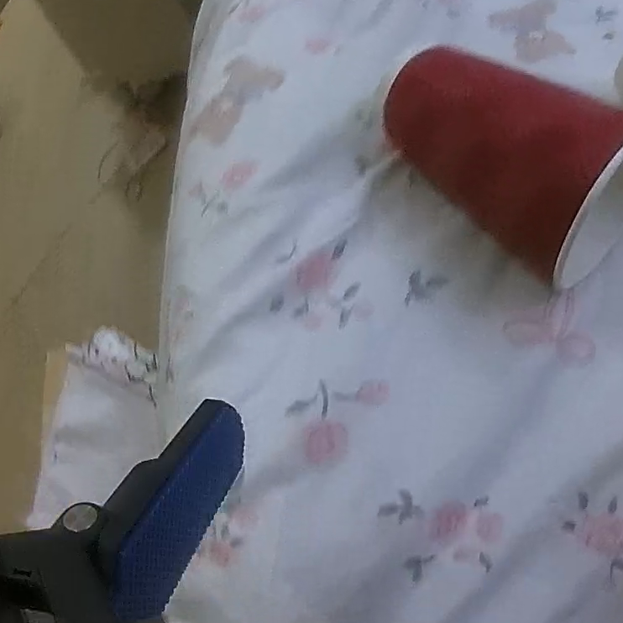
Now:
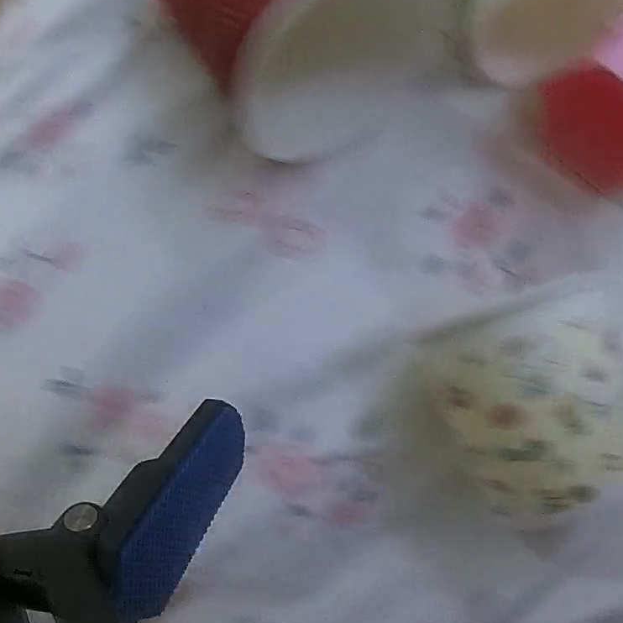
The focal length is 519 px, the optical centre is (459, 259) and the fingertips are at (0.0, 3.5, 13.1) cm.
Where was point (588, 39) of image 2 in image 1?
out of view
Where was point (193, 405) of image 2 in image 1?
[525, 503]
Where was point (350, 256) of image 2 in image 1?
[620, 358]
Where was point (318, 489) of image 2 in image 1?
out of view
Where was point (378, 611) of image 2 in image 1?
out of view
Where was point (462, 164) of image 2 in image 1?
out of view
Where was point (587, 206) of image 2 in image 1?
out of view
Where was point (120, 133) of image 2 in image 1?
[387, 270]
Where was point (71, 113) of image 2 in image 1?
[332, 256]
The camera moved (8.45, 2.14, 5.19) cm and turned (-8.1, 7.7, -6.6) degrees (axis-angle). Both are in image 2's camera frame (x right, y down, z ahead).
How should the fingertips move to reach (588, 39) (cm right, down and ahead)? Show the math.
Match in image 1: out of view, so can't triangulate
Depth ≈ 22.1 cm
Right of the camera ≈ 6.0 cm
Down from the camera ≈ -10.3 cm
Offset = (right, down, depth) - fingertips = (6.0, -10.3, 22.1) - (0.0, 3.5, 13.1) = (6.0, -13.8, 9.0) cm
Between the fingers? no
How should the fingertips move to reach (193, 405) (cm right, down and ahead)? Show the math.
Match in image 1: (525, 503)
Lens distortion: too large to triangulate
Depth ≈ 16.5 cm
Right of the camera ≈ -9.7 cm
Down from the camera ≈ 5.3 cm
Offset = (right, down, depth) - fingertips = (-9.7, 5.3, 16.5) - (0.0, 3.5, 13.1) = (-9.7, 1.8, 3.4) cm
Between the fingers? no
